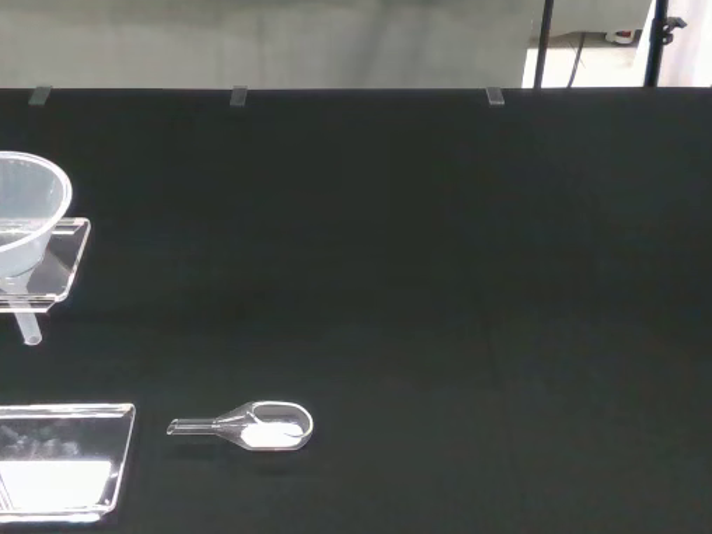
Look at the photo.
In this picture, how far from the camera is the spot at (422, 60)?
About 150.3 cm.

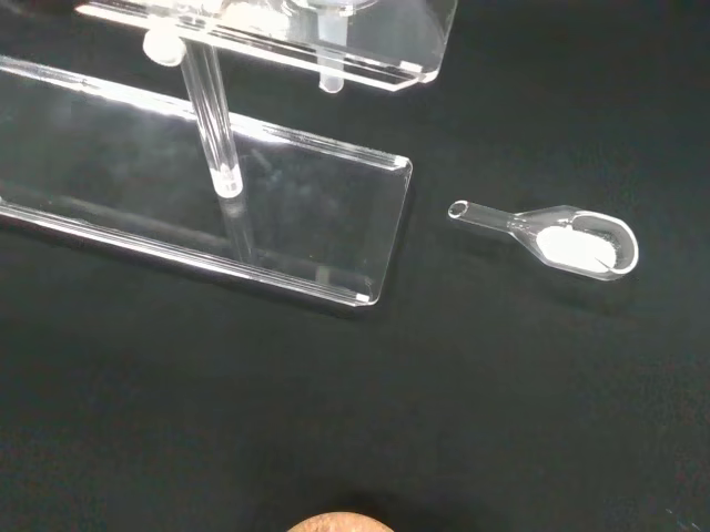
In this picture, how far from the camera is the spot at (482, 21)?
About 45.8 cm.

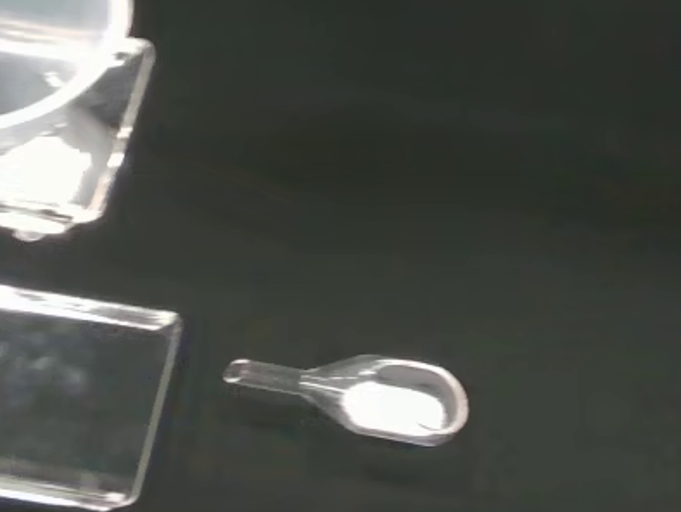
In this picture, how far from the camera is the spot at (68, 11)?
About 32.8 cm.

